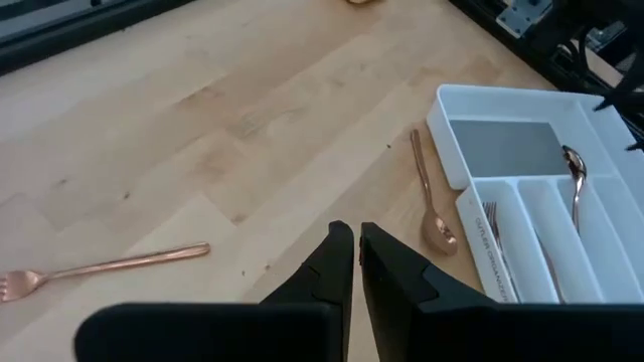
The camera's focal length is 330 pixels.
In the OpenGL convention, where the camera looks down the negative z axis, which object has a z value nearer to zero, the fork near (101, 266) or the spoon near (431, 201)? the fork
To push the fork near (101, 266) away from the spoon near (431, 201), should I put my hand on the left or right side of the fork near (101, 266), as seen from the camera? right
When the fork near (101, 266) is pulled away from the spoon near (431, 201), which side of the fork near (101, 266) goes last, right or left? right
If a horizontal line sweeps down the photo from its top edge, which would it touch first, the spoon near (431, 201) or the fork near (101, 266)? the spoon
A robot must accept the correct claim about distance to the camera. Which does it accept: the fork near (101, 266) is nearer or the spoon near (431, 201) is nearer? the fork is nearer
